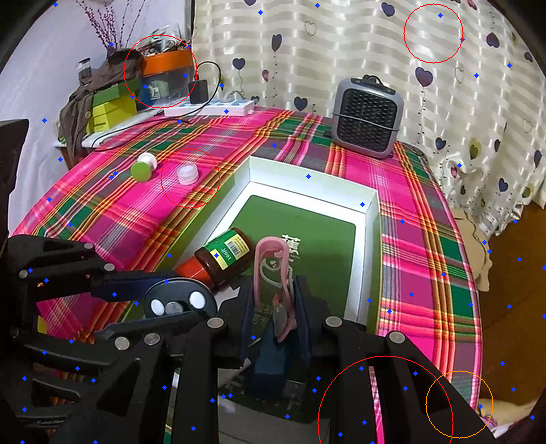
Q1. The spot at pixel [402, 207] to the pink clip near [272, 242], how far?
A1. Just about 0.211 m.

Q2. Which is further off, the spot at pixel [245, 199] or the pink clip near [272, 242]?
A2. The spot at pixel [245, 199] is the more distant one.

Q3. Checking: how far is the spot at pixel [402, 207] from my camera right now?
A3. It's roughly 0.239 m from the lens.

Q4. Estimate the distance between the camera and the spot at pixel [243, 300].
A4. 0.095 m or so.

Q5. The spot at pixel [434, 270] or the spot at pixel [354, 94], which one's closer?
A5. The closer one is the spot at pixel [434, 270].

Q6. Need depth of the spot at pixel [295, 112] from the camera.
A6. About 0.485 m from the camera.

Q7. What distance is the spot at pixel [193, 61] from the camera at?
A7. Around 0.557 m.

